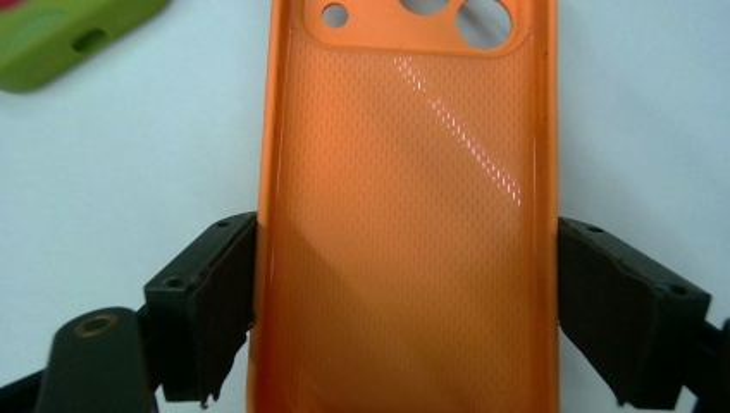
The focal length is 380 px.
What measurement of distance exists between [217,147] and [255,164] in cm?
1.5

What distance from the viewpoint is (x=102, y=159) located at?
0.125m

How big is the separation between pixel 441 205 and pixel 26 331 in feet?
0.431

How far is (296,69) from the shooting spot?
9.1cm

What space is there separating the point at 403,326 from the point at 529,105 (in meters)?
0.061

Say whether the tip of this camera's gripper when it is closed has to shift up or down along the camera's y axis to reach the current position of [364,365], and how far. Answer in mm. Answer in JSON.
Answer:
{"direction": "down", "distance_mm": 28}

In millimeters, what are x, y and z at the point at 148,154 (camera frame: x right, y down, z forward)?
(-73, -18, 125)

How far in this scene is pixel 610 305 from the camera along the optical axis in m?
0.065

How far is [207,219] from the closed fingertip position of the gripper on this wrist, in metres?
0.060

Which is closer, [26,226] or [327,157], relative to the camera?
[327,157]

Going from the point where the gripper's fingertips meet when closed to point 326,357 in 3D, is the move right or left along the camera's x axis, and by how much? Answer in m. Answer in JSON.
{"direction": "left", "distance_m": 0.017}

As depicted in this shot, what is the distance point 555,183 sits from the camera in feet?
0.275

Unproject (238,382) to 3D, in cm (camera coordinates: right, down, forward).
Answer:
(-3.3, 4.6, 9.7)

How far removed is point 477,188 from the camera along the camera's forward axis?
0.088 m

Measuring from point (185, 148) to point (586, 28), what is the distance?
0.469ft

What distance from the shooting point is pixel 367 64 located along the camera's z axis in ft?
0.302

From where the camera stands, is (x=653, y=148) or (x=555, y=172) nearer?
(x=555, y=172)

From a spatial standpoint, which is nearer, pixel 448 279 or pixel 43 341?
pixel 448 279

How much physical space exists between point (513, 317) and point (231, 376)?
72 mm

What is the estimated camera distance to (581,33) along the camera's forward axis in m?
0.128

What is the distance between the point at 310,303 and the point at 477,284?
0.038 meters

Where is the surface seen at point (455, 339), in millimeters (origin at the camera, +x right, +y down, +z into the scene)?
(20, 30, 83)

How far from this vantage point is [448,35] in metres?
0.094

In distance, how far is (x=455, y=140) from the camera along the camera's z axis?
9.0cm

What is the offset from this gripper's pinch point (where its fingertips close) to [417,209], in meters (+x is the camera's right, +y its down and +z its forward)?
(0.003, -0.006, -0.025)
